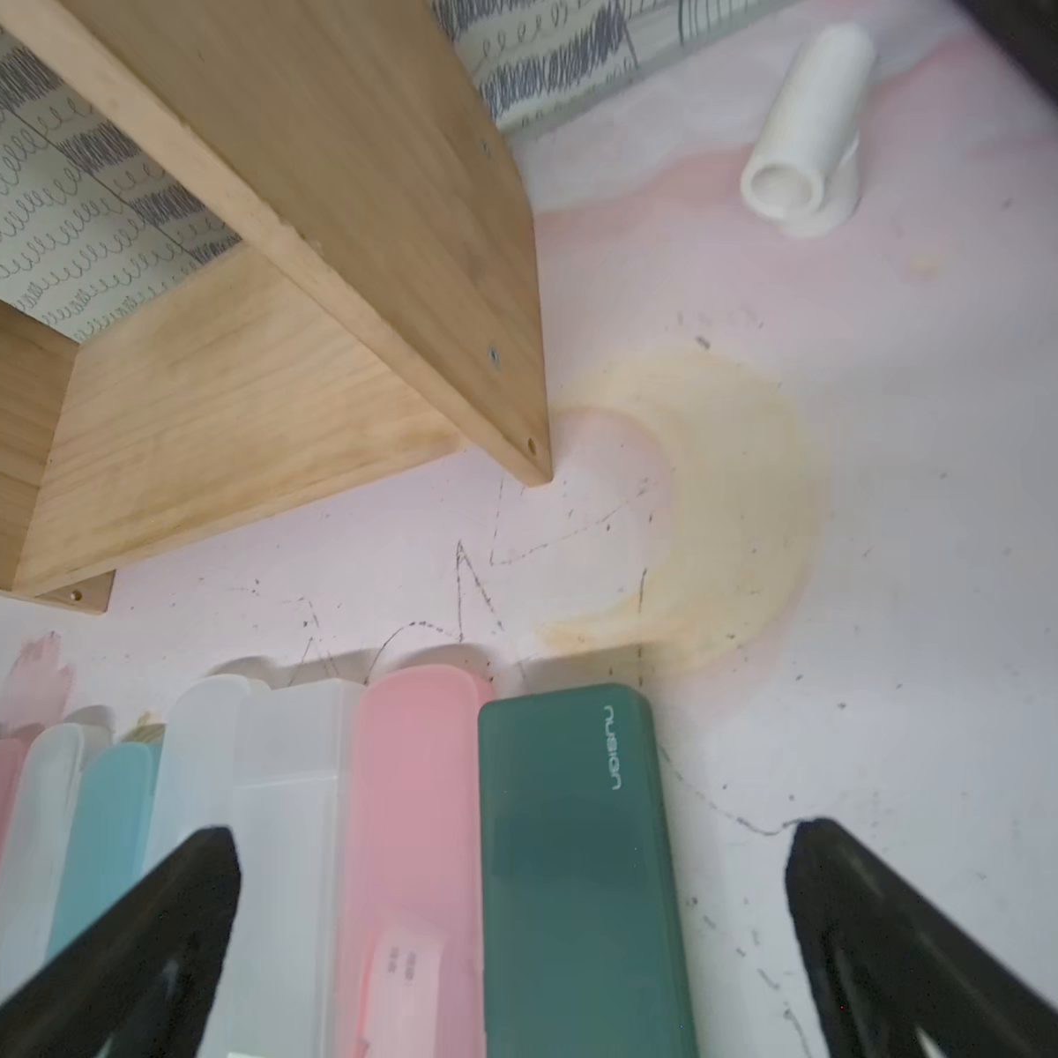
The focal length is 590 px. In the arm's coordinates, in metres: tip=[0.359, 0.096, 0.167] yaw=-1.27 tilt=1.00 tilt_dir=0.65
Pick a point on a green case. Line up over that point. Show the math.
Green case: pixel (588, 989)
Spot straight below the gripper: (708, 839)
Error right in the picture ≈ -0.043 m
Error up in the picture ≈ -0.044 m
Picture right, in the arm's axes = (cos(yaw), sin(yaw)) = (cos(-1.27), sin(-1.27)) = (0.296, -0.955)
Picture up, in the arm's axes = (-sin(yaw), cos(yaw)) = (0.955, 0.296)
Move = error right * picture right + error up * picture up = -0.043 * (0.296, -0.955) + (-0.044) * (0.955, 0.296) = (-0.055, 0.028) m
New position = tip + move = (0.359, 0.096) + (-0.055, 0.028) = (0.304, 0.124) m
Distance to move = sqrt((-0.055)^2 + 0.028^2) = 0.062 m
Lined up to begin with (within 0.02 m)? 0.062 >= 0.02, so no
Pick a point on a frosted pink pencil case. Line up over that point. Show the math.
Frosted pink pencil case: pixel (412, 960)
Spot straight below the gripper: (708, 839)
Error right in the picture ≈ -0.127 m
Error up in the picture ≈ -0.045 m
Picture right, in the arm's axes = (cos(yaw), sin(yaw)) = (cos(-1.27), sin(-1.27)) = (0.296, -0.955)
Picture up, in the arm's axes = (-sin(yaw), cos(yaw)) = (0.955, 0.296)
Move = error right * picture right + error up * picture up = -0.127 * (0.296, -0.955) + (-0.045) * (0.955, 0.296) = (-0.081, 0.108) m
New position = tip + move = (0.359, 0.096) + (-0.081, 0.108) = (0.278, 0.204) m
Distance to move = sqrt((-0.081)^2 + 0.108^2) = 0.135 m
Lined up to begin with (within 0.02 m)? 0.135 >= 0.02, so no
